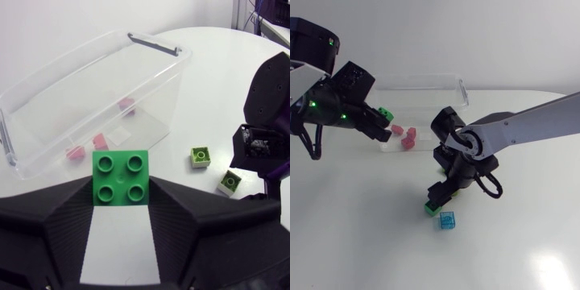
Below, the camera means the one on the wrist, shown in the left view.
Query: Would you say the green brick near x=122, y=175 is wider than 7 cm? Answer yes or no.
Result: no
Query: What is the distance between the camera and the green brick near x=122, y=175?
Result: 10.1 cm
